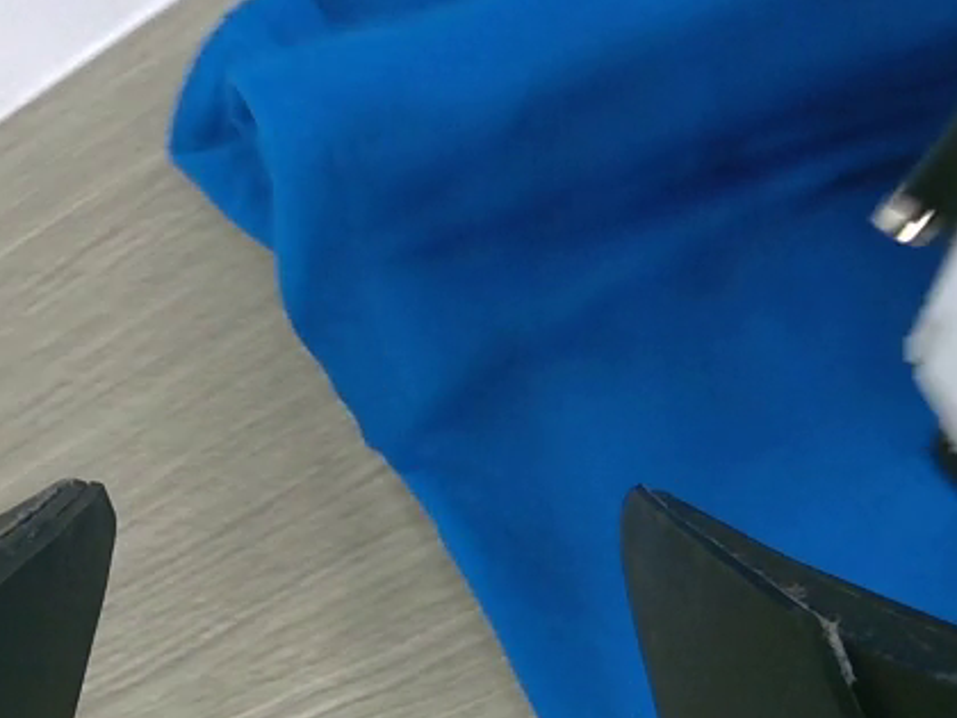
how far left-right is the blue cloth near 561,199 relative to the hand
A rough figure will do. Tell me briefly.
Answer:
Should be 44 mm to the right.
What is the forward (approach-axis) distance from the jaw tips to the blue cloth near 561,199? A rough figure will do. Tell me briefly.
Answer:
Approx. 82 mm.
